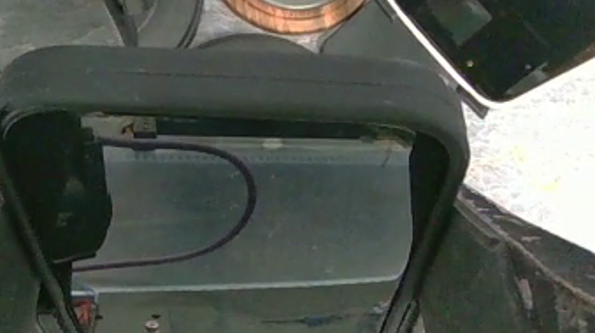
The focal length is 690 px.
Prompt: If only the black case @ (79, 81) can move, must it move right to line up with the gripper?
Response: Yes.

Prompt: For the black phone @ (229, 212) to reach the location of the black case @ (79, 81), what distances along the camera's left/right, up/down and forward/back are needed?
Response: Left 2.1 cm, up 2.2 cm, back 2.1 cm.

